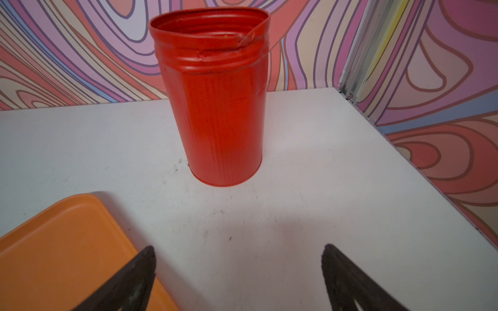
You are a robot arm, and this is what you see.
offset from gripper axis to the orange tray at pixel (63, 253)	173mm left / 67mm down
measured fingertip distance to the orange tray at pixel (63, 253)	192mm
